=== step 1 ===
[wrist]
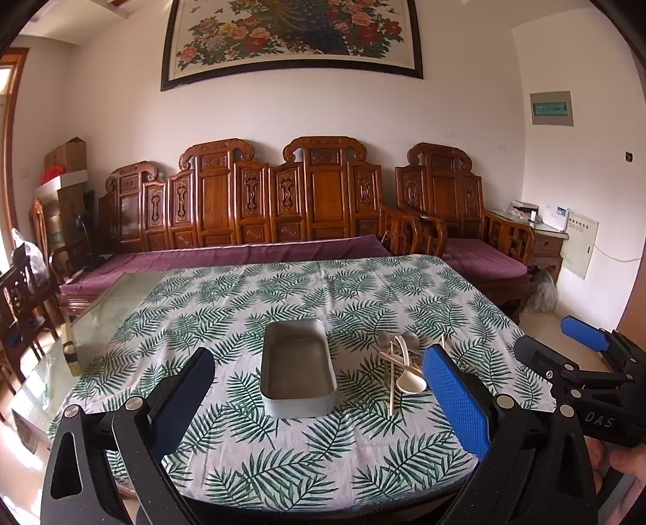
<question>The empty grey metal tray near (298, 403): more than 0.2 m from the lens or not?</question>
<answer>yes</answer>
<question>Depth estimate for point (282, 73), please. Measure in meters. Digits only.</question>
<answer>1.33</answer>
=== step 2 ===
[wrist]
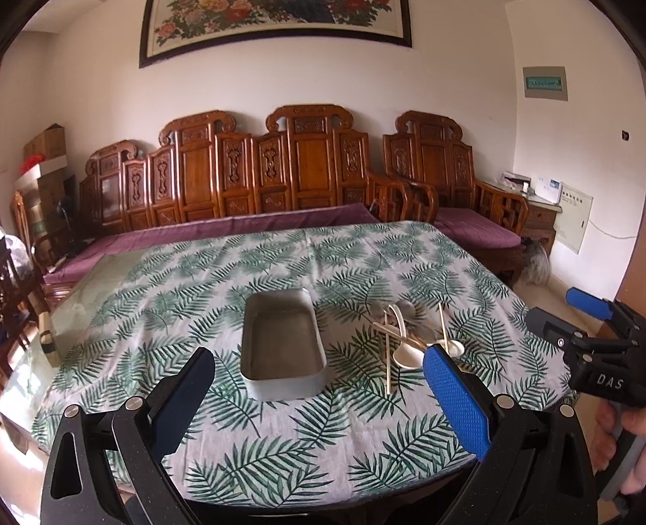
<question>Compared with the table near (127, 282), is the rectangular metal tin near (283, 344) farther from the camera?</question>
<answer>no</answer>
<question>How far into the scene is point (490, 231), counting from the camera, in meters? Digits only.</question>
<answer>1.18</answer>
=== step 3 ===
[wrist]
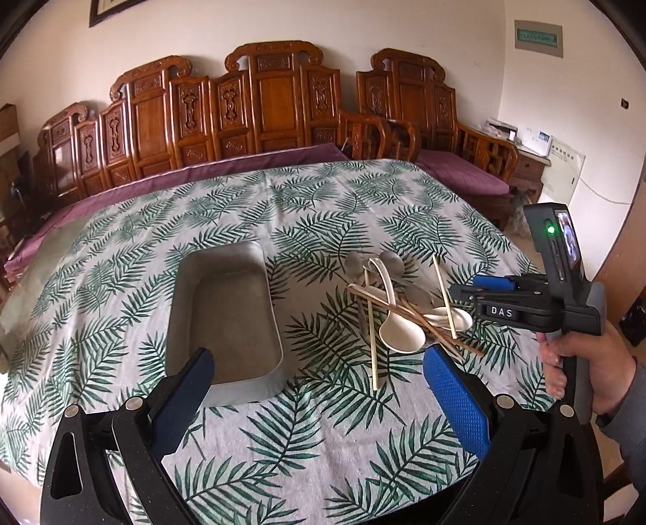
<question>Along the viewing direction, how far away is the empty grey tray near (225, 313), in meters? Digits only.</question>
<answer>0.32</answer>
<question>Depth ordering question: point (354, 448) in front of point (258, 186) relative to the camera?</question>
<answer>yes</answer>
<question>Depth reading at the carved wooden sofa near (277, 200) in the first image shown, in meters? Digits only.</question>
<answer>1.54</answer>
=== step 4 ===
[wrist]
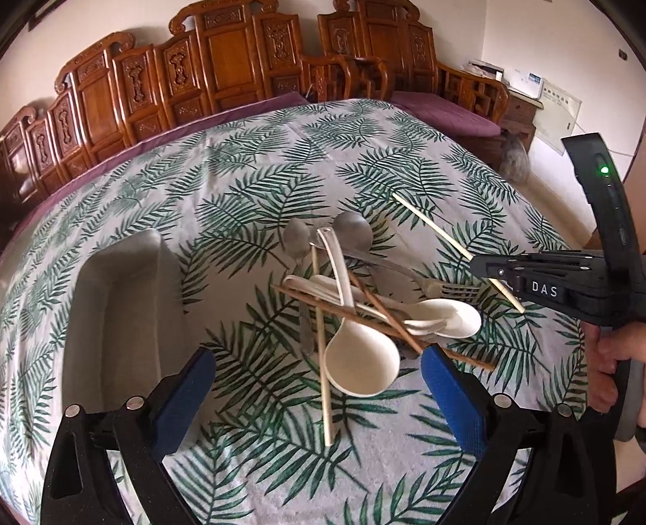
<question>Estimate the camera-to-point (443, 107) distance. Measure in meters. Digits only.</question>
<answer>0.93</answer>
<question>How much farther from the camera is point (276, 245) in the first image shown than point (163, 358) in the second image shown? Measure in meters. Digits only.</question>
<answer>1.11</answer>
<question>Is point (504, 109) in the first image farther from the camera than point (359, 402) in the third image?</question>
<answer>yes</answer>
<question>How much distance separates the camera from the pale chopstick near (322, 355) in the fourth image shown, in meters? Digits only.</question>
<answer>0.19</answer>
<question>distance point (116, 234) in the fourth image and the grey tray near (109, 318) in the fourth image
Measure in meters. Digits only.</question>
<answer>0.17</answer>
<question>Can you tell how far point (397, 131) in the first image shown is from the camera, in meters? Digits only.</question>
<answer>1.52</answer>
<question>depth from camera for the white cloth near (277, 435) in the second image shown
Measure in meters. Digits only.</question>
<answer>0.28</answer>
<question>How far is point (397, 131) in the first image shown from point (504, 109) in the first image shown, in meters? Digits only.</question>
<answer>1.09</answer>
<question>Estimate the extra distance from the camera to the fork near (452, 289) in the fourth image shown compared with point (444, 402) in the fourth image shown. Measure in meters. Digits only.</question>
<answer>0.14</answer>
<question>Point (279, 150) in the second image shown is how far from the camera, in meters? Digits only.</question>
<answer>1.41</answer>
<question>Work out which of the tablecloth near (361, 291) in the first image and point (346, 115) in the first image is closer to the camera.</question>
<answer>tablecloth near (361, 291) in the first image</answer>
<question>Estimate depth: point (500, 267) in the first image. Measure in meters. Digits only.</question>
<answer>1.14</answer>
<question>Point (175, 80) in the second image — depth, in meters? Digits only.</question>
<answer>1.14</answer>
